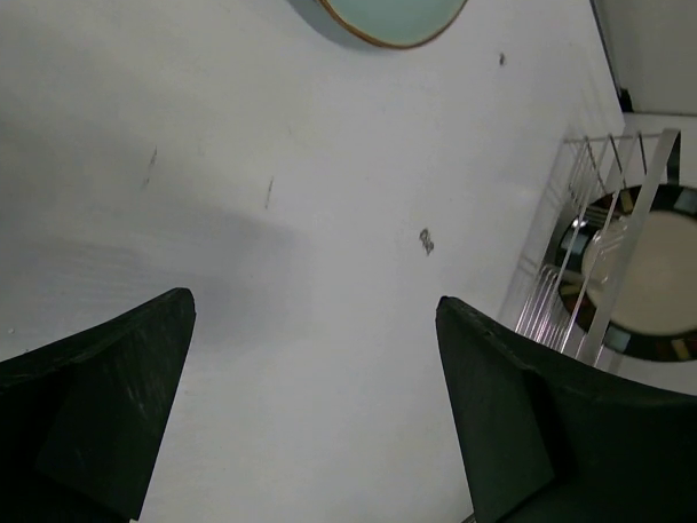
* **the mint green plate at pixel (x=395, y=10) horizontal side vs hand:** right
